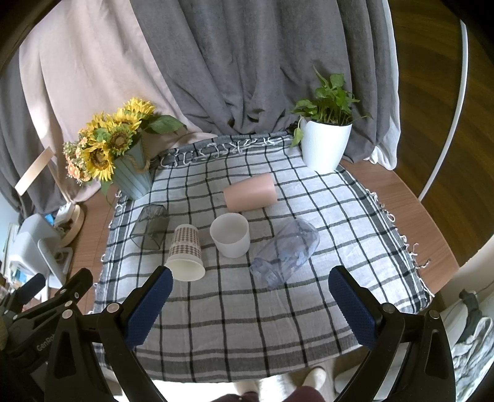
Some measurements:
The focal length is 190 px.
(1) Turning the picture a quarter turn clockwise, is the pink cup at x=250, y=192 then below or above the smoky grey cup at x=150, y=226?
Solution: below
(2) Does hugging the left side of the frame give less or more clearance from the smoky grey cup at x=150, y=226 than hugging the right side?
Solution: less
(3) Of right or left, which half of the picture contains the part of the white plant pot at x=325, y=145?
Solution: right
